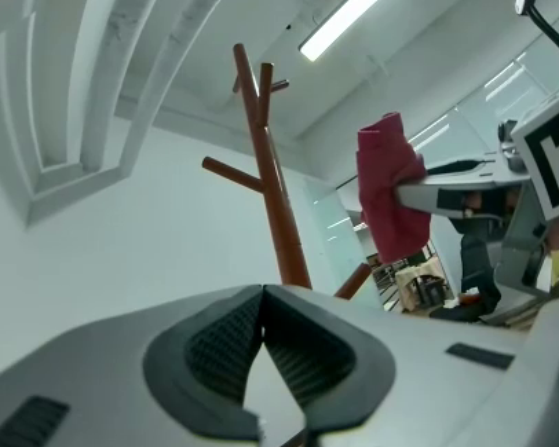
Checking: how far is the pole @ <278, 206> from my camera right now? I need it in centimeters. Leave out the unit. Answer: 25.5
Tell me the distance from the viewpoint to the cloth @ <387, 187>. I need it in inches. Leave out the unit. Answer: 7.9
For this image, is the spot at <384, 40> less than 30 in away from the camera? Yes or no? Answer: No
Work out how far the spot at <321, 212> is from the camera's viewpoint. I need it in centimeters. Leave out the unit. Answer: 248.4
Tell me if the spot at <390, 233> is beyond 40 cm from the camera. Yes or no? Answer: No
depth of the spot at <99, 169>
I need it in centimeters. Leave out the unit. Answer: 92.6
